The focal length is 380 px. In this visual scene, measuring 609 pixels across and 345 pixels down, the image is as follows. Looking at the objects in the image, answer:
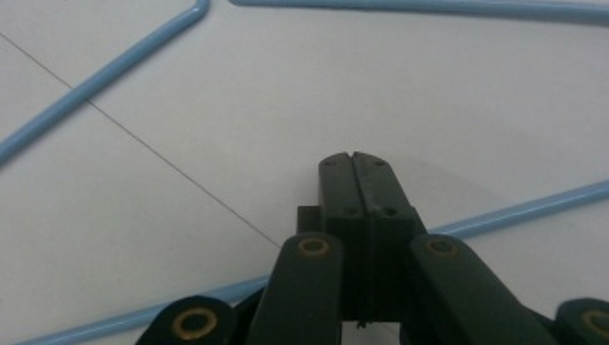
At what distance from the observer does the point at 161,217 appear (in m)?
0.12

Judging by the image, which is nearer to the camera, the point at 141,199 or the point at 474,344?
the point at 474,344

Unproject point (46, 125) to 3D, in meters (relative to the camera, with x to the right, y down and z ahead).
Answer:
(-0.091, -0.017, 0.137)

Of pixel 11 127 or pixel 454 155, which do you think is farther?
pixel 11 127

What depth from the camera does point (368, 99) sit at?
120 mm

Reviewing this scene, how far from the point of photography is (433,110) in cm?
11.6

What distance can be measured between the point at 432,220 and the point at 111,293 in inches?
3.84

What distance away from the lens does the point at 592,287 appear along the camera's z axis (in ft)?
0.32

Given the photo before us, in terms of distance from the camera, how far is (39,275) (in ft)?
0.40

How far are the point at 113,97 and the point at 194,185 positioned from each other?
47 mm

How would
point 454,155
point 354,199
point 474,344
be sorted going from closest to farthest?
point 474,344 < point 354,199 < point 454,155

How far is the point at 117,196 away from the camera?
0.413 feet

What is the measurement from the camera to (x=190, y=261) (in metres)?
0.12

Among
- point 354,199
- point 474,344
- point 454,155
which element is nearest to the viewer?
point 474,344

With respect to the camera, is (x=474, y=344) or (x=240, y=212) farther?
(x=240, y=212)

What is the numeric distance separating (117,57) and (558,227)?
154mm

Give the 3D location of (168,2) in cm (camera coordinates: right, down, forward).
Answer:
(-5.1, -6.4, 14.4)

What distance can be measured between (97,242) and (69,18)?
0.09m

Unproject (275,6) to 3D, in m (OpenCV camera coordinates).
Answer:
(-0.010, -0.059, 0.136)

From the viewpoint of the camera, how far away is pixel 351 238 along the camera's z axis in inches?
2.82

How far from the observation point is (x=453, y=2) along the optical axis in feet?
0.41

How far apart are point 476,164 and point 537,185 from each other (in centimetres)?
1.7

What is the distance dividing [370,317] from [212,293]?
5.6 centimetres
